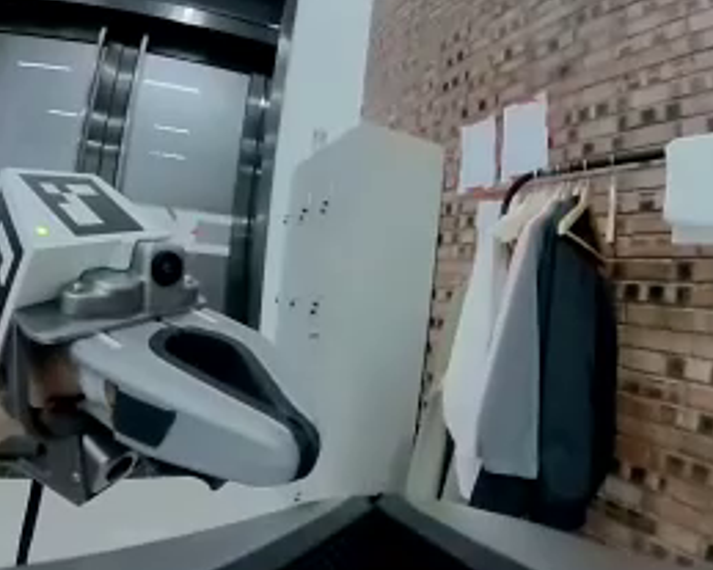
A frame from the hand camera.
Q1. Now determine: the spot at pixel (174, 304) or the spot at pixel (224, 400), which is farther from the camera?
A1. The more distant is the spot at pixel (174, 304).

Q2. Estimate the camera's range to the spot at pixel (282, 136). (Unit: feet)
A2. 7.9 feet.

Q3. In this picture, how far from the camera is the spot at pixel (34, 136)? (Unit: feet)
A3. 6.4 feet from the camera.

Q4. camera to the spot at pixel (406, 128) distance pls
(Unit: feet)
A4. Around 6.9 feet.

